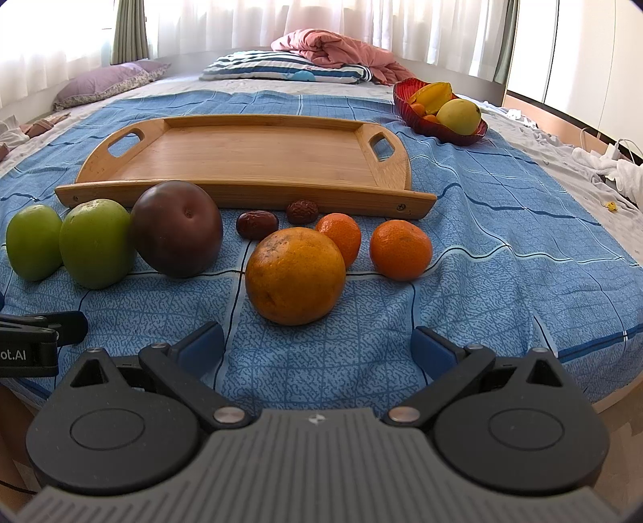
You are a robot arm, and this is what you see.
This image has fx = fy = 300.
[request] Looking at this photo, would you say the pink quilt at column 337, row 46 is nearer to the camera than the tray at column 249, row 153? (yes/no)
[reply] no
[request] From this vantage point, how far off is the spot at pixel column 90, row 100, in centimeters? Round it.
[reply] It's about 89 cm away.
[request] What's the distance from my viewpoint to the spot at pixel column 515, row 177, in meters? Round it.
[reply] Estimated at 0.39 m.
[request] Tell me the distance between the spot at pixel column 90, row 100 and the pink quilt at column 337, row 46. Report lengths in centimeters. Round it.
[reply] Straight line: 109 cm.
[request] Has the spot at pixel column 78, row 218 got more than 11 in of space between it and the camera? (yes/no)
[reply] no
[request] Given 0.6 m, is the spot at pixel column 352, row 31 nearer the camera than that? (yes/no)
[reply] no
